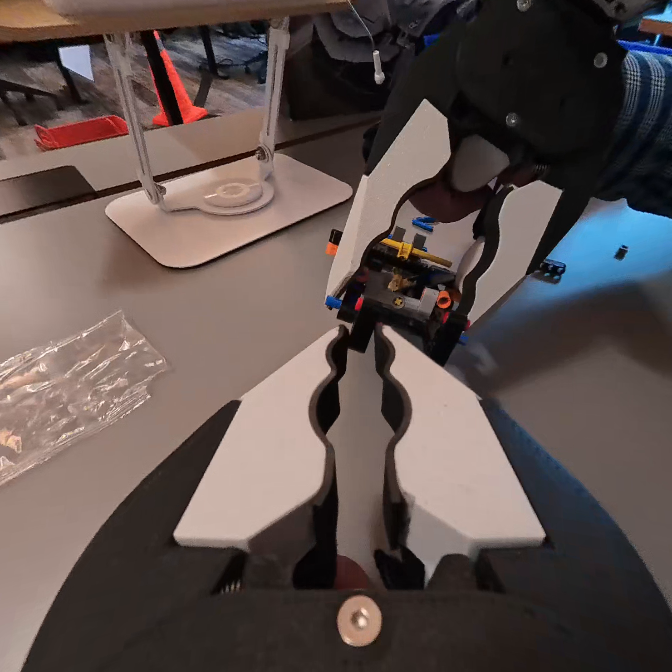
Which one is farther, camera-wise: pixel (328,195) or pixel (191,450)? Pixel (328,195).
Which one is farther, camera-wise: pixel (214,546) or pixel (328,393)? Pixel (328,393).
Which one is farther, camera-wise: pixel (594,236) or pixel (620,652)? Pixel (594,236).
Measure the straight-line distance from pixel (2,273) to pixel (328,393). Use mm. 371 mm.
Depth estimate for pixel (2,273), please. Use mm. 337 mm.
